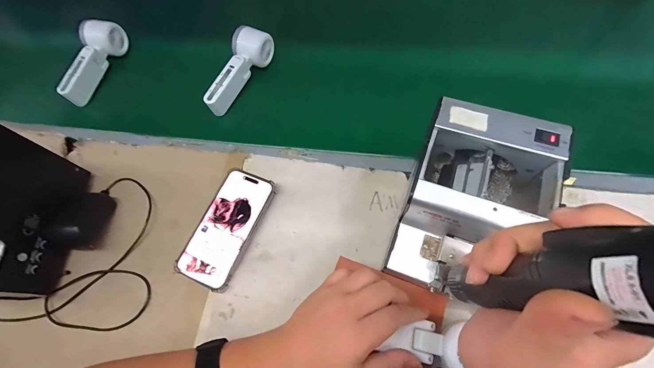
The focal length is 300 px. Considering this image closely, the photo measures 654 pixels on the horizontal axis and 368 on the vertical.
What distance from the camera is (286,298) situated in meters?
0.377

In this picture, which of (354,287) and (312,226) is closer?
(354,287)

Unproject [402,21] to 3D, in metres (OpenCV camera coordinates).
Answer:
(0.178, -0.384, 0.697)

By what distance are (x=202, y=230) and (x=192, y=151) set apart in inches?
5.44

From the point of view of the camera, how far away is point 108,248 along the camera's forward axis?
0.444 m

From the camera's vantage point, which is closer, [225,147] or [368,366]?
[368,366]

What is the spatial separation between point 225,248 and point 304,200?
12.6cm

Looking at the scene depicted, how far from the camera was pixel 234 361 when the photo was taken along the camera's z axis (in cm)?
27.4

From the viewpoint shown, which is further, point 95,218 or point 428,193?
point 95,218

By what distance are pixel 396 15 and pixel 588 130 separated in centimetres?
60.1

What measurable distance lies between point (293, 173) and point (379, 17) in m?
0.461

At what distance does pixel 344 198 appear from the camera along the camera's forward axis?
16.58 inches

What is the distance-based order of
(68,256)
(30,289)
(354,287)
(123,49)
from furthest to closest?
(123,49), (68,256), (30,289), (354,287)

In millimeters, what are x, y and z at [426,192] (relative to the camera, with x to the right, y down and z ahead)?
(90, 7, 268)

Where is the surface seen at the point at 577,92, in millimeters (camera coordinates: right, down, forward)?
(652, -237, 769)

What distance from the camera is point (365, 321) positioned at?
27.1 cm

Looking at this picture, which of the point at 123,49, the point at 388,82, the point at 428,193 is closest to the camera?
the point at 428,193

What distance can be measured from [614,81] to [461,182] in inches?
29.92

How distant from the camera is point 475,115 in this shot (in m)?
0.291

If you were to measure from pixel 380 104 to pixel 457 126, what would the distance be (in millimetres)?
571

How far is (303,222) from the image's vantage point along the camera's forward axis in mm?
416

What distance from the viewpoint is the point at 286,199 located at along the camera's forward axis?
0.427m

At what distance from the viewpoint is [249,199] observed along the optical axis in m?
0.422
